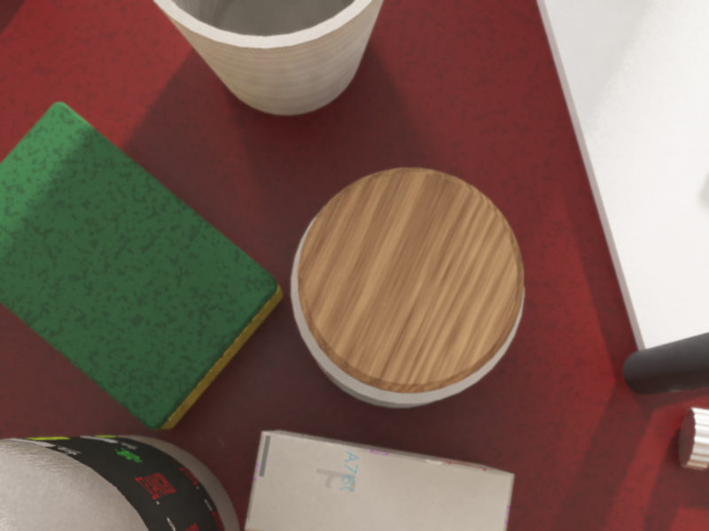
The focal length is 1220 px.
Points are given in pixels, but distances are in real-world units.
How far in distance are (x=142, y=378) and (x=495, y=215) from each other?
4.96 inches

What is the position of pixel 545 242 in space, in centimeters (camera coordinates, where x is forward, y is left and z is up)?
(40.8, -6.4, 0.8)

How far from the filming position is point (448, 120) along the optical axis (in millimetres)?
414

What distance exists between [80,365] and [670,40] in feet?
0.723

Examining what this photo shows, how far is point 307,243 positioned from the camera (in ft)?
1.029

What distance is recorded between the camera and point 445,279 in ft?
1.022

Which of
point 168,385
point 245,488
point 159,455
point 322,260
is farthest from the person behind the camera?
point 245,488

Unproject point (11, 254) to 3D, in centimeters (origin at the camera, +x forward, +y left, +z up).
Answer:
(37.7, 10.6, 0.3)

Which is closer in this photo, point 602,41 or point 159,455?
point 159,455

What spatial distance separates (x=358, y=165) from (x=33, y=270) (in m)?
0.112

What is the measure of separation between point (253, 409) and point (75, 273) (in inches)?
2.91

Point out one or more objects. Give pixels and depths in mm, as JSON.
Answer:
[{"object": "jar", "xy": [408, 287], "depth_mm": 311}, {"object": "box", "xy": [370, 488], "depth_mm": 314}]

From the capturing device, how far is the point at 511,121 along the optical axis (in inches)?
16.28

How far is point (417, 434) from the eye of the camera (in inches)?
15.73

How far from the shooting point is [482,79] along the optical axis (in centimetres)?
41.5

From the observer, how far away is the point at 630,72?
406 millimetres

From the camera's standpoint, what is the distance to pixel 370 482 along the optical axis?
31.4 cm
